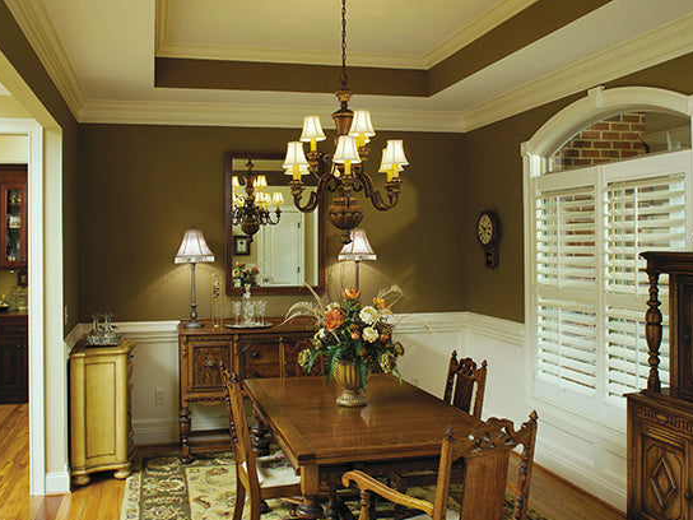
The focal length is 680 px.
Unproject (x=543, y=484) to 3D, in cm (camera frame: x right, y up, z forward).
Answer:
(128, -147, 443)

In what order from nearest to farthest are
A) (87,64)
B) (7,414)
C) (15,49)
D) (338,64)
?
(15,49), (87,64), (338,64), (7,414)

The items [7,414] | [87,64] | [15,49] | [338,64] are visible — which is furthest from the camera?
[7,414]

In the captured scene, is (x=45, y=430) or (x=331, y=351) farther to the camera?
(x=45, y=430)

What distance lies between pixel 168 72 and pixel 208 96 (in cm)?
39

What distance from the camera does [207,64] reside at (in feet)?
15.8

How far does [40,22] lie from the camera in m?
3.13

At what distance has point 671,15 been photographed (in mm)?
3416

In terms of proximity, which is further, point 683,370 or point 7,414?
point 7,414

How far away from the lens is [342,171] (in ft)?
13.0

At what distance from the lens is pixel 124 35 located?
3552 mm

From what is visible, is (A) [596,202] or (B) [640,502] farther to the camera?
(A) [596,202]

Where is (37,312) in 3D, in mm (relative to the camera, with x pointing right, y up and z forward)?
(-1940, -332, 4233)

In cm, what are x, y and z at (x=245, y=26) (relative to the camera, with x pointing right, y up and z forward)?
(-63, 146, 428)

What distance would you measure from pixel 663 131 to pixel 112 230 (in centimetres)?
389

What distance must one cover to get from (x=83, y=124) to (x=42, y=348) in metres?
1.88

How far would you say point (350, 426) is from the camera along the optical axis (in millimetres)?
2984

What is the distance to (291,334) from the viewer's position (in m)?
5.07

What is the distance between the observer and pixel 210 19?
13.6 feet

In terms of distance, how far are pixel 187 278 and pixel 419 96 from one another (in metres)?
2.29

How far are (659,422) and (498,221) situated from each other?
2485 millimetres

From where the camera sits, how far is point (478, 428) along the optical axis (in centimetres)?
227

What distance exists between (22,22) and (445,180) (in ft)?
12.3
